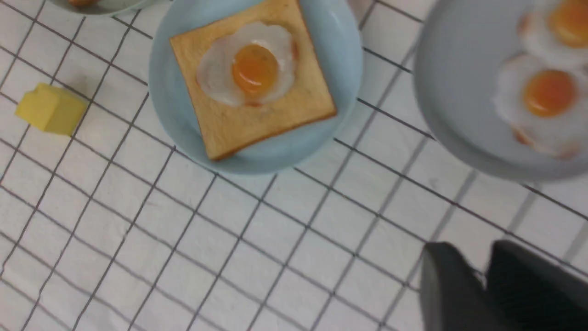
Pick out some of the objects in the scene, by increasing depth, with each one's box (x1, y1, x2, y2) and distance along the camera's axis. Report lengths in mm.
- fried egg: [519, 0, 588, 70]; 319 mm
- fried egg: [493, 54, 588, 159]; 324 mm
- fried egg: [196, 22, 296, 107]; 337 mm
- gray plate: [414, 0, 588, 181]; 341 mm
- toast slice: [170, 0, 337, 160]; 348 mm
- light blue plate: [149, 0, 363, 175]; 352 mm
- yellow block: [15, 83, 86, 136]; 371 mm

